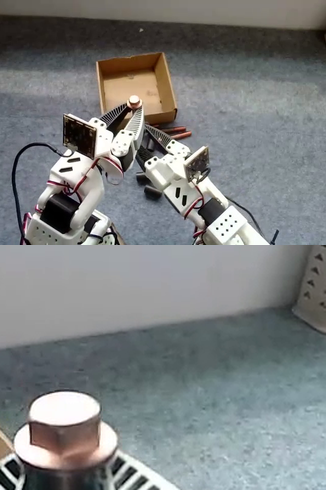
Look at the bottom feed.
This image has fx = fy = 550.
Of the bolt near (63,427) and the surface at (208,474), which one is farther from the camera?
The surface at (208,474) is deeper.

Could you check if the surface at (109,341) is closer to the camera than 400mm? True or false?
False.

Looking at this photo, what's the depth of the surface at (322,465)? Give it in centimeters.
Maybe 47.0cm.

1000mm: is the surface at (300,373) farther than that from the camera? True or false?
False.

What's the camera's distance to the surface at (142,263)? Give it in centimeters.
The depth is 56.9cm.

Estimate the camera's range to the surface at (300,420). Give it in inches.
The surface at (300,420) sits about 20.4in away.

